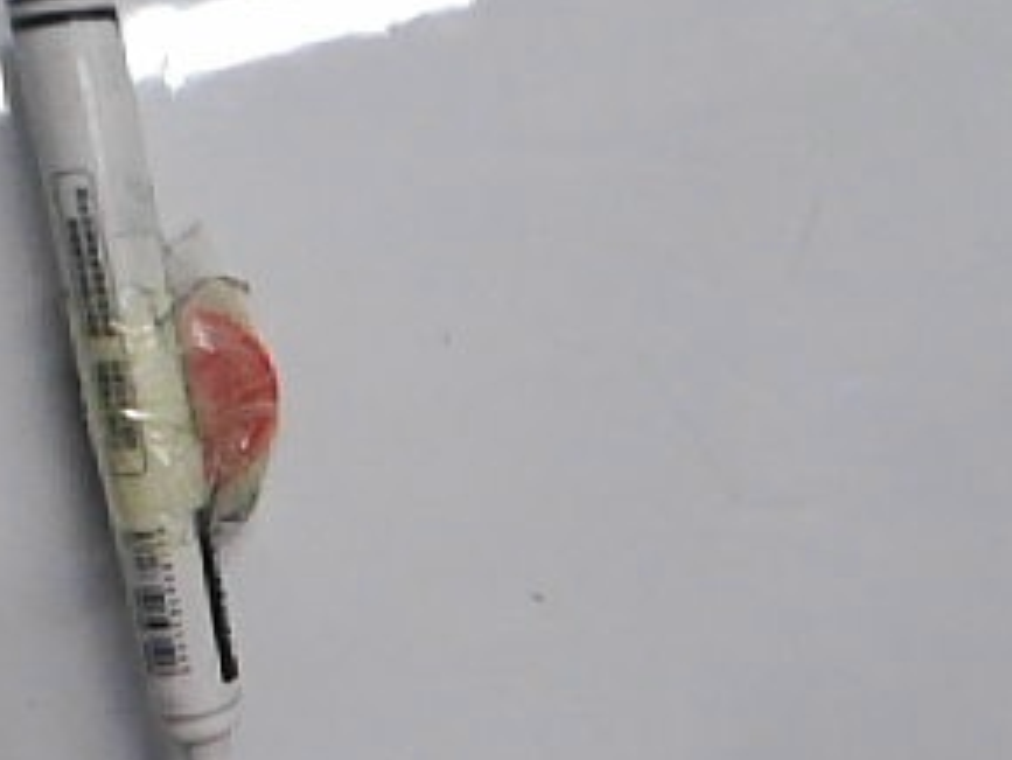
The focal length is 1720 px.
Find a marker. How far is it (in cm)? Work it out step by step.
Location: (75, 89)
Edge pixels: (85, 415), (188, 395)
Size in the image = √((188 - 85)² + (415 - 395)²) = 105 px
Real size ≈ 1.5 cm
Depth = focal length × real size / size in the image = 1720 × 1.5 / 105 = 24.6 cm
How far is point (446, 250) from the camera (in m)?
0.285
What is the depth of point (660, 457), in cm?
30.7
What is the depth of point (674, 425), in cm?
30.7
